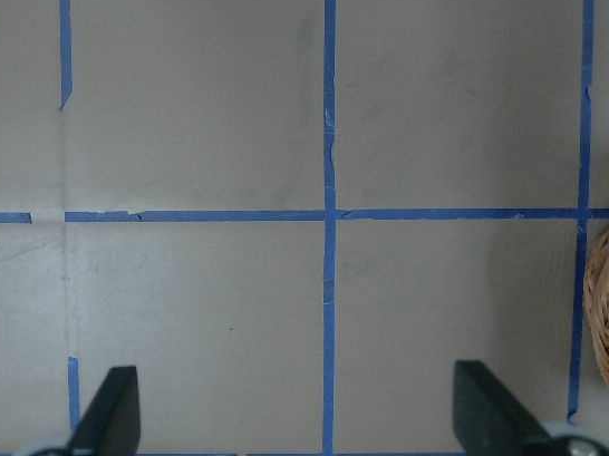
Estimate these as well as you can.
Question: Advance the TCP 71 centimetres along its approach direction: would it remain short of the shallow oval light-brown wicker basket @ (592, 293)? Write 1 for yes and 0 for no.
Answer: 0

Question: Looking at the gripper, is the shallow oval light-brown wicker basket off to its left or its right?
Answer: right

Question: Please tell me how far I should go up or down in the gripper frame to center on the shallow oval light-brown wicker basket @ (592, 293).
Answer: 6.8 centimetres down

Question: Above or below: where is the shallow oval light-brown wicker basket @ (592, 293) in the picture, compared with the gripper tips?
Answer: above

